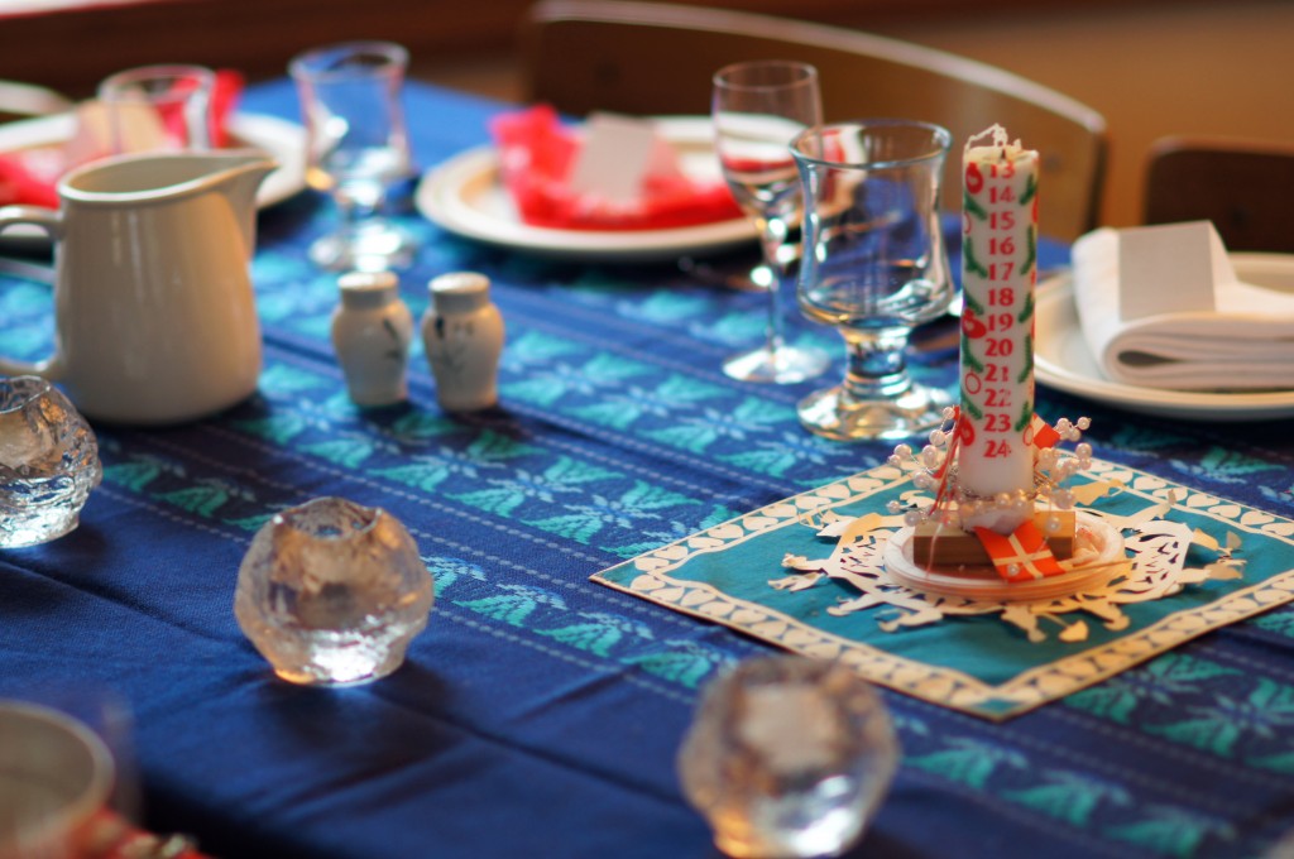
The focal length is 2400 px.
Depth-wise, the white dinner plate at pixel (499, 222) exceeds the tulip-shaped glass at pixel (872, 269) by 0.3 metres.
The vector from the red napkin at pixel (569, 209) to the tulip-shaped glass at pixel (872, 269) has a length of 0.3 metres.
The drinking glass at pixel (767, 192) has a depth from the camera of 1.3 metres.
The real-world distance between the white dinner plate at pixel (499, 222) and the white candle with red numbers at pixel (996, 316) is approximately 0.6 metres.
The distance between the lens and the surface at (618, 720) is 1.0 metres.
